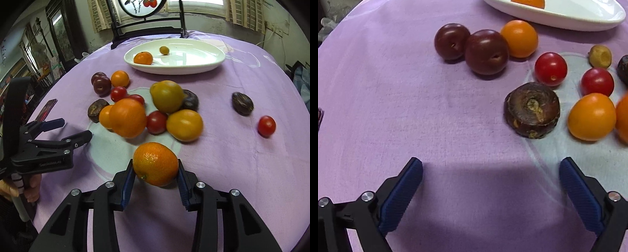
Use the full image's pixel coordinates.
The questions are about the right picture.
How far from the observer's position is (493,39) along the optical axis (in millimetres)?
134

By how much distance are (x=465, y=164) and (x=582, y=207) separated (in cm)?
8.1

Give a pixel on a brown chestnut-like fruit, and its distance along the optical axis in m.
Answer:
(532, 110), 0.115 m

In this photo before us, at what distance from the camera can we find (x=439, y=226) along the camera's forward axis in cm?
10.5

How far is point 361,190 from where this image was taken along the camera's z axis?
121mm

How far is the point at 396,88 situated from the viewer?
0.543ft

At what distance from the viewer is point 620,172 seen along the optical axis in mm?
98

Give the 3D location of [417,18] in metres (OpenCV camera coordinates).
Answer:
(-0.092, -0.166, 0.234)

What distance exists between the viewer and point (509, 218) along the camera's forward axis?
0.102m

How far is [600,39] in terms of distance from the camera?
171mm

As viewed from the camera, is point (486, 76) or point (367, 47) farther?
point (367, 47)

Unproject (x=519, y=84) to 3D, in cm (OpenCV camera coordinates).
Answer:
(4.1, -3.6, 15.1)

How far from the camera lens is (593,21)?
134 mm

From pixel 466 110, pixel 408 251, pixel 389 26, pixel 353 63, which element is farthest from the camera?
pixel 389 26

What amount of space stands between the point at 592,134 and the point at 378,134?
0.173 metres

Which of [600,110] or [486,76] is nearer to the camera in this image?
[600,110]

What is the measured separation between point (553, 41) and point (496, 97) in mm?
106

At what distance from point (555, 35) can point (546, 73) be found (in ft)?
0.289
